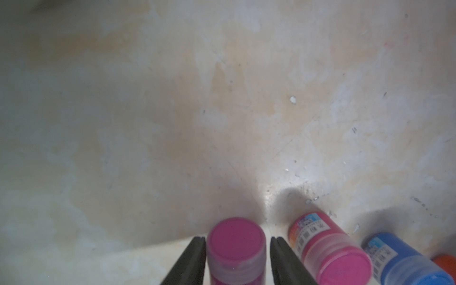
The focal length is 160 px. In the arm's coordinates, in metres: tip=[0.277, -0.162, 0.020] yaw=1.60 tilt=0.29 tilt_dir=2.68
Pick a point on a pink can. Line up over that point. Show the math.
Pink can: pixel (235, 236)
Going straight down, the gripper lands at: (232, 239)
Offset right in the image ≈ 0.001 m
Offset up in the image ≈ 0.005 m
Image right, in the arm's axes = (cos(yaw), sin(yaw)) = (cos(1.60), sin(1.60)) = (-0.029, 1.000)
Image up, in the arm's axes = (-sin(yaw), cos(yaw)) = (-1.000, -0.029)
Move = offset right × image right + offset up × image up = 0.001 × (-0.029, 1.000) + 0.005 × (-1.000, -0.029) = (-0.005, 0.001) m
Target = tip + move = (0.277, -0.162) + (-0.005, 0.001) = (0.272, -0.161) m
Distance to move = √((-0.005)² + 0.001²) = 0.005 m
Lined up already (within 0.02 m)? 0.005 < 0.02, so yes
